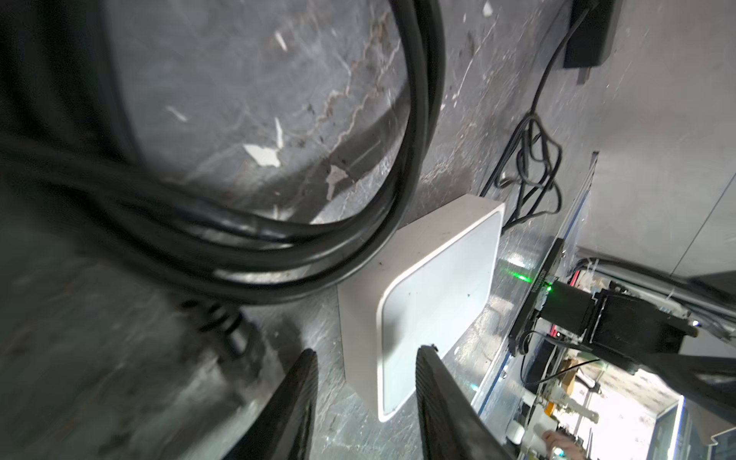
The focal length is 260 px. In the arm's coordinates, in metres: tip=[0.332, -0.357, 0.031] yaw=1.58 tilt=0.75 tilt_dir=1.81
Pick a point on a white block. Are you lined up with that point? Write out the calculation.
White block: pixel (415, 298)
Where the gripper would land, going straight down: (359, 361)
Offset right in the image ~ 0.022 m
Offset up in the image ~ 0.019 m
Image right, in the arm's axes = (cos(yaw), sin(yaw)) = (cos(1.58), sin(1.58)) = (-0.009, 1.000)
Image up, in the arm's axes = (-sin(yaw), cos(yaw)) = (-1.000, -0.009)
Move = offset right * image right + offset up * image up = 0.022 * (-0.009, 1.000) + 0.019 * (-1.000, -0.009) = (-0.019, 0.022) m
Target = tip + move = (0.332, -0.357) + (-0.019, 0.022) = (0.313, -0.335) m
Length of the move = sqrt((-0.019)**2 + 0.022**2) = 0.029 m
Lined up (within 0.02 m)? 0.029 >= 0.02, so no
